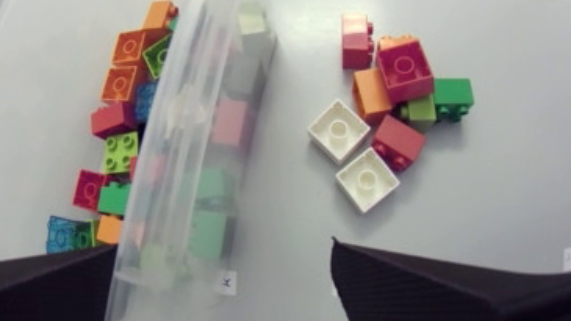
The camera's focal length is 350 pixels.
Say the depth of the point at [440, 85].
That's 228mm.

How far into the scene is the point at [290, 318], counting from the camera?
Depth: 237mm.

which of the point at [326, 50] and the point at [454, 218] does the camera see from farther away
The point at [326, 50] is the farther one.

